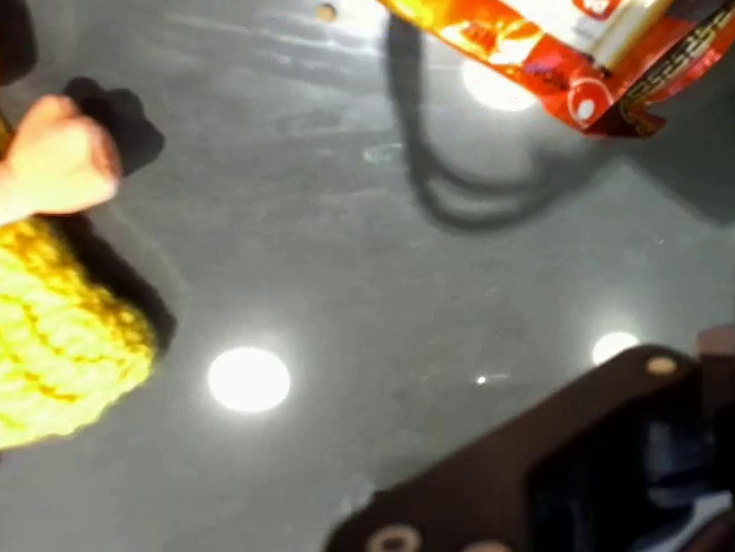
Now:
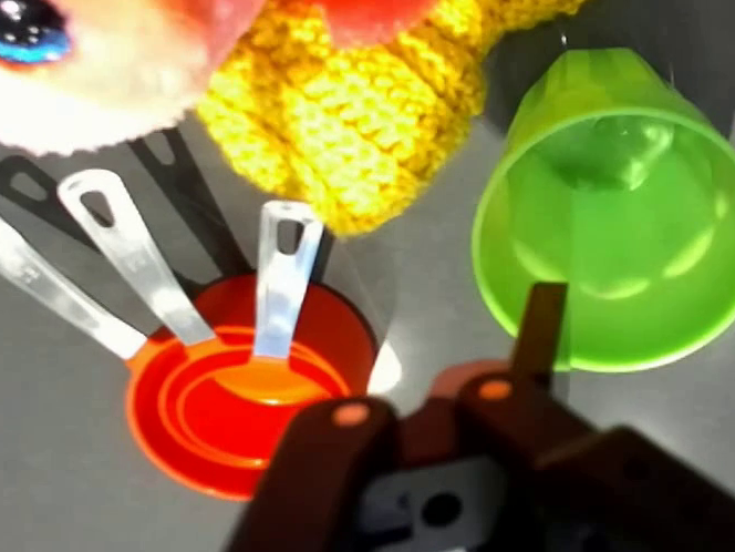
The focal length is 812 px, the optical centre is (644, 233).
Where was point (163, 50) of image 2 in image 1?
out of view
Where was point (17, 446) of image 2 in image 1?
out of view
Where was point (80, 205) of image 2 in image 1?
out of view
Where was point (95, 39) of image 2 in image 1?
out of view
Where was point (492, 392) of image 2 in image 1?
on the gripper
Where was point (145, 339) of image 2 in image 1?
out of view
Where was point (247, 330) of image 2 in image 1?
out of view
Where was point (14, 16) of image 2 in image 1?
out of view
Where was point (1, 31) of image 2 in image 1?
out of view
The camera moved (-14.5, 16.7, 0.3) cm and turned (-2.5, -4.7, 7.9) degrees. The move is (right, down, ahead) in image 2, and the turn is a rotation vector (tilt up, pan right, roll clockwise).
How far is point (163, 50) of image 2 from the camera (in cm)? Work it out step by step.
Same point in image 1: out of view, so can't triangulate
Estimated depth ~ 18.6 cm
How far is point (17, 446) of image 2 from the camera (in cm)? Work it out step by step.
Same point in image 1: out of view, so can't triangulate
Estimated depth ~ 37.6 cm
